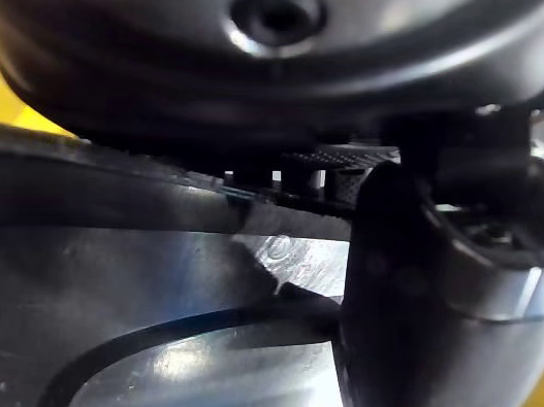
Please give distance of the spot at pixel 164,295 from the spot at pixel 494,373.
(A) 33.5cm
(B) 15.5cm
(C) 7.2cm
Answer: (C) 7.2cm
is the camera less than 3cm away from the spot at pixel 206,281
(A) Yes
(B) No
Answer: (B) No
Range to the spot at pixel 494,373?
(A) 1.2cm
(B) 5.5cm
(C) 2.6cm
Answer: (B) 5.5cm
